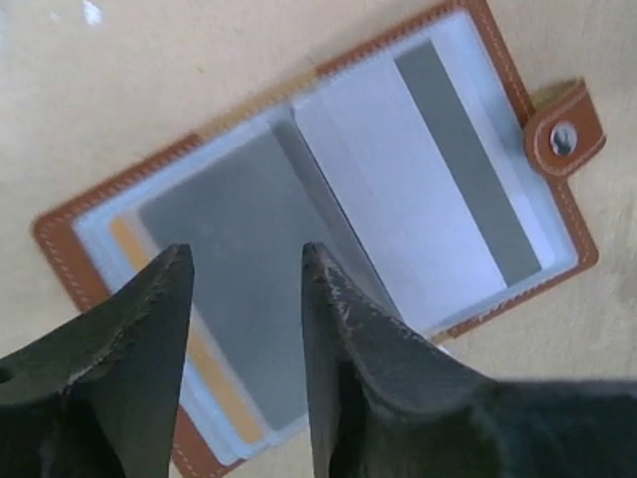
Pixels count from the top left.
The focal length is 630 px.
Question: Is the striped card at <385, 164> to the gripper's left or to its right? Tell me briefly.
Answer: The striped card at <385, 164> is positioned to the gripper's right.

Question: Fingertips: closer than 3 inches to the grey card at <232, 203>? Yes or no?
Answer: Yes.

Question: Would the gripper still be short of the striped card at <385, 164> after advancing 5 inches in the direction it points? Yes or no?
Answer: No.

